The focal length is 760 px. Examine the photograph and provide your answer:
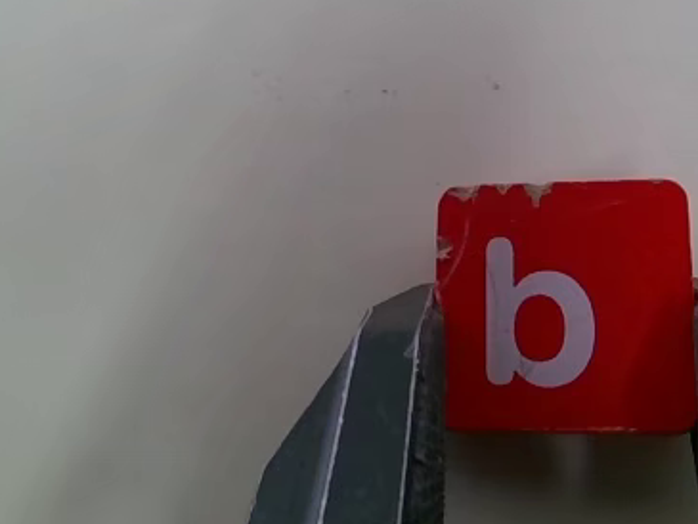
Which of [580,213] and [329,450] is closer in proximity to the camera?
[329,450]

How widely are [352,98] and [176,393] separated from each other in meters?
0.057

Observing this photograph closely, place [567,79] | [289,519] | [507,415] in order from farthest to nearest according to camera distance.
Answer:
[567,79] → [507,415] → [289,519]

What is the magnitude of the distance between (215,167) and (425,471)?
0.245 feet

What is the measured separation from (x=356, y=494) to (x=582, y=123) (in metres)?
0.081

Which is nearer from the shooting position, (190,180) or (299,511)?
(299,511)

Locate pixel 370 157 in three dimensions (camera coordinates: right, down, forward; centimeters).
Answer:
(0.4, -1.7, 12.6)

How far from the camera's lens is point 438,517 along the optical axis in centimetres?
8.1

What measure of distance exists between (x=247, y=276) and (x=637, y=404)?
0.061 metres

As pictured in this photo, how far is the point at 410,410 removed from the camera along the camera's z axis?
0.228ft

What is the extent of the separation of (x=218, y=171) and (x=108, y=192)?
1.9 centimetres

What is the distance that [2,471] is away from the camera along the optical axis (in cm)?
11.0

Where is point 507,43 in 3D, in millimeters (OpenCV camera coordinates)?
(28, -39, 131)

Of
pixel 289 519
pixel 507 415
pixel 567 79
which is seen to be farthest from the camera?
pixel 567 79

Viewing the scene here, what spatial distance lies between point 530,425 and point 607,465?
0.017m

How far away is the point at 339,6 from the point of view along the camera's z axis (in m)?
0.140

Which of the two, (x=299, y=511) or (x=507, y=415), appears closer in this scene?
(x=299, y=511)

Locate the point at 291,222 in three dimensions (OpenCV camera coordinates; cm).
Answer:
(-0.9, -0.6, 12.3)

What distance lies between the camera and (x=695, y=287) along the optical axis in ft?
0.299

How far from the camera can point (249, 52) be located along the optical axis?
13.8cm

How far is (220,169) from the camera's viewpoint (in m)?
0.129

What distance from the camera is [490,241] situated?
99mm

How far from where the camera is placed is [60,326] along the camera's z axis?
120mm
